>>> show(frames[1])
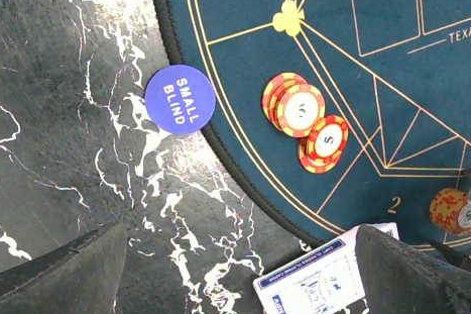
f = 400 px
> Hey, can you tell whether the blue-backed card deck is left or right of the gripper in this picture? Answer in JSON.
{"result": "right"}
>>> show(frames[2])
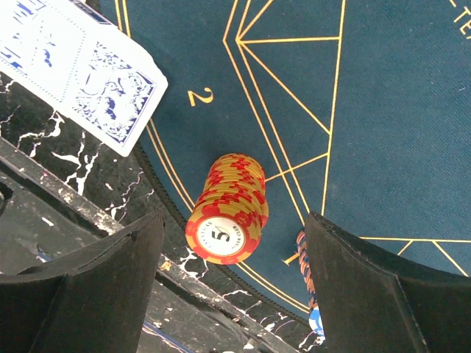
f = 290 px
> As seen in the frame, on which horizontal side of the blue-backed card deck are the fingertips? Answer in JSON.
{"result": "right"}
